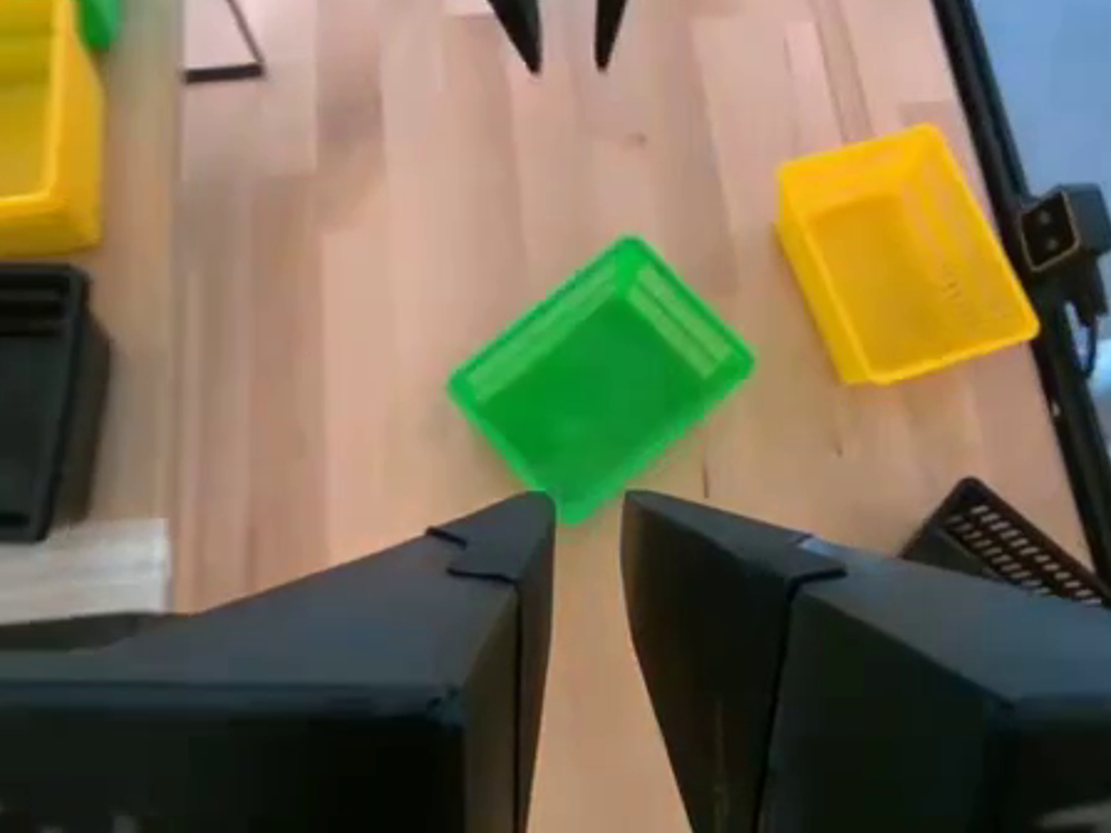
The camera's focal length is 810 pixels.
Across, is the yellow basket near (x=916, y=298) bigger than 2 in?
Yes.
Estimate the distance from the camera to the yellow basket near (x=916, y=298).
21.8 in.
